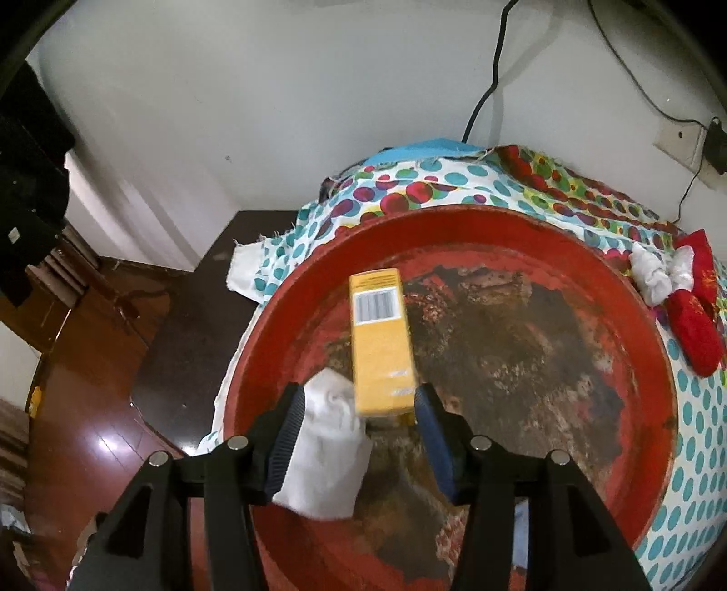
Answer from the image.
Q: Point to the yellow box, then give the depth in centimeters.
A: (x=379, y=345), 14 cm
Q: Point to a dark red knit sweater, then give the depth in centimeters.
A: This photo doesn't show any dark red knit sweater.
